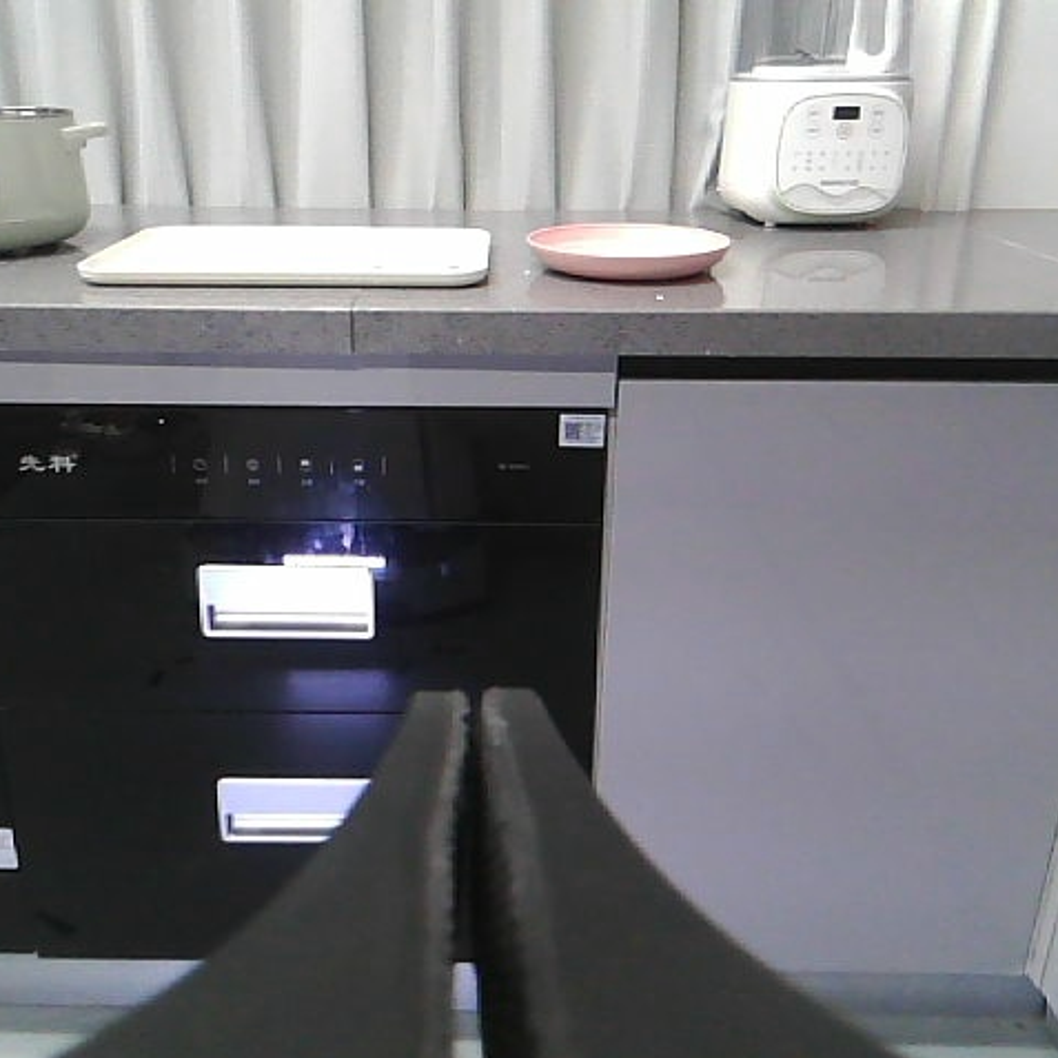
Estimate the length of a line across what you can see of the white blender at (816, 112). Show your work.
Physical size ~ 20.7 cm
Endpoints: (726, 112), (908, 112)
Size in the image = 908 - 726 = 182 px
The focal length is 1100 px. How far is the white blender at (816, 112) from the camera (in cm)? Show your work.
Distance from the camera = focal length * physical size / size in the image = 1100 * 20.7 / 182 = 125.1 cm
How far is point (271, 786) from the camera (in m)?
1.108
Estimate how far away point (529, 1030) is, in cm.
6.5
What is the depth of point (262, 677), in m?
1.060
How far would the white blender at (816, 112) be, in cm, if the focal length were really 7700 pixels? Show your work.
Distance from the camera = focal length * physical size / size in the image = 7700 * 20.7 / 182 = 875.8 cm
